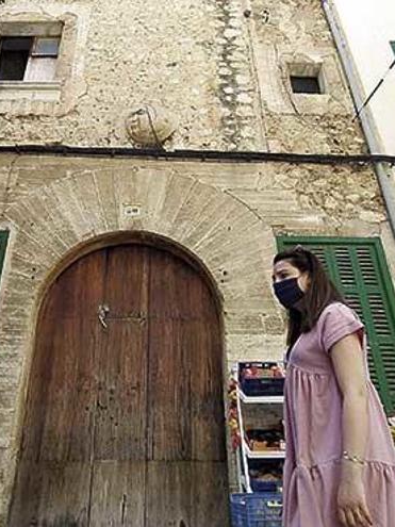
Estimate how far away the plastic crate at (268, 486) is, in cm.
339.5
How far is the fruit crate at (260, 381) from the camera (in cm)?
372.3
